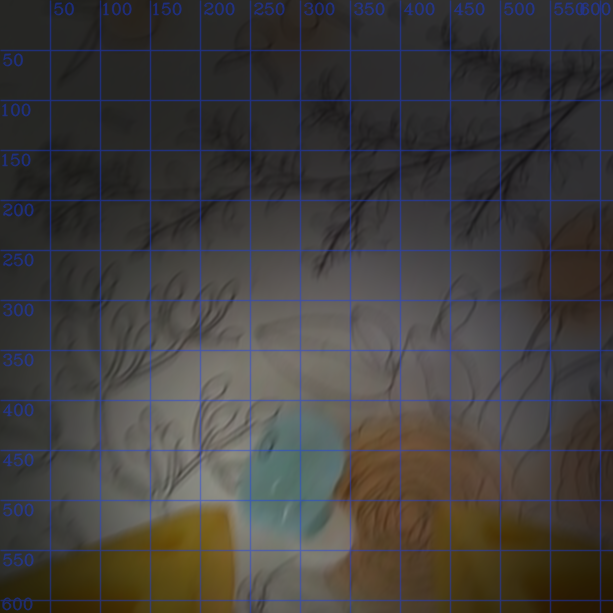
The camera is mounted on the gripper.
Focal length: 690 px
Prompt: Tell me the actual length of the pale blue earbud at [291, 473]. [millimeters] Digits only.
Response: 26

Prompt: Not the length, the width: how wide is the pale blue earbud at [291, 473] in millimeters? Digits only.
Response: 16

